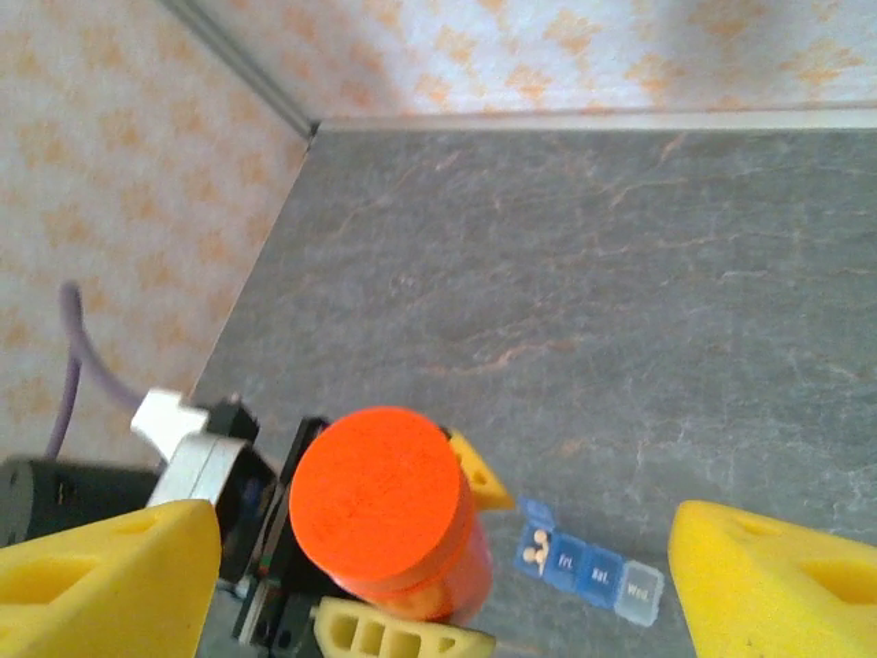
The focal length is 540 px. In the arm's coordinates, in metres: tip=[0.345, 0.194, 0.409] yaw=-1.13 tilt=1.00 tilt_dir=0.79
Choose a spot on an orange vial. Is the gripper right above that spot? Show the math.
Orange vial: at (381, 503)
Spot straight below the gripper: (691, 571)
Offset right in the picture ≈ -0.044 m
Offset up in the picture ≈ 0.012 m
Picture right, in the arm's axes = (cos(yaw), sin(yaw)) = (cos(-1.13), sin(-1.13)) = (0.427, -0.904)
Picture up, in the arm's axes = (-sin(yaw), cos(yaw)) = (0.904, 0.427)
Move = offset right · picture right + offset up · picture up = -0.044 · (0.427, -0.904) + 0.012 · (0.904, 0.427) = (-0.008, 0.045) m
Target = tip + move = (0.345, 0.194) + (-0.008, 0.045) = (0.337, 0.239) m
Distance to move = √((-0.008)² + 0.045²) = 0.046 m
Lined up (within 0.02 m)? 0.046 ≥ 0.02, so no
